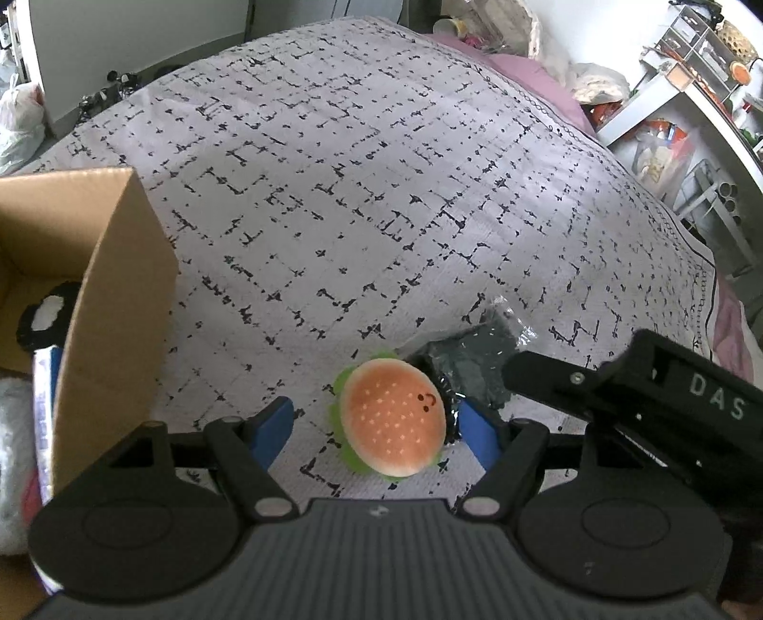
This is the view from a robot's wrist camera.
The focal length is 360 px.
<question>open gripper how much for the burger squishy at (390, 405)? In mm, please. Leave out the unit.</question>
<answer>48</answer>
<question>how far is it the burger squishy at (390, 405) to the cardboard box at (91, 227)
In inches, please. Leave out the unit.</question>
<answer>6.8</answer>
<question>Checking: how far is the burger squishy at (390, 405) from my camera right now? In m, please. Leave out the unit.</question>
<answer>0.159</answer>
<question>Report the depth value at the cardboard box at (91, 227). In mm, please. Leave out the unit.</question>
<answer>128</answer>
